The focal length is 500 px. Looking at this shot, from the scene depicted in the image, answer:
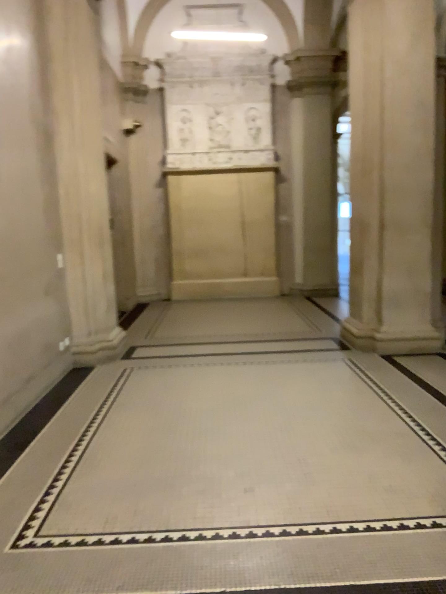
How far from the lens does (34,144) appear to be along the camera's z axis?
4656 millimetres

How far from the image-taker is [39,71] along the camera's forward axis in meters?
4.88

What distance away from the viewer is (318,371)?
4.89 metres

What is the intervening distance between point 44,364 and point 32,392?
43 cm

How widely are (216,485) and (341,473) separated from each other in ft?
2.37

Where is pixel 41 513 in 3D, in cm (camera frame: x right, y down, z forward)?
(-95, 113, 260)

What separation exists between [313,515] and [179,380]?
2.44 meters

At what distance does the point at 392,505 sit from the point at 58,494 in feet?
5.87

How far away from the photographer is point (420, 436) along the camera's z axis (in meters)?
3.32

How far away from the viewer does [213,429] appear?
11.7 feet

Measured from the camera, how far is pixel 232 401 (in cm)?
414

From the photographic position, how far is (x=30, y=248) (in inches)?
171

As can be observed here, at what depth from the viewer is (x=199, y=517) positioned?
250 centimetres

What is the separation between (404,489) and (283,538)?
2.56 feet

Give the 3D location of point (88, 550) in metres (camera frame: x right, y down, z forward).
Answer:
(-0.62, 1.16, 2.29)

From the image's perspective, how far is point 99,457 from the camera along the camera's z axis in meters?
3.21

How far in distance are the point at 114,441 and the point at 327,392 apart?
1851 mm

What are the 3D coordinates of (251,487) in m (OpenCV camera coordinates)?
(0.15, 1.06, 2.76)
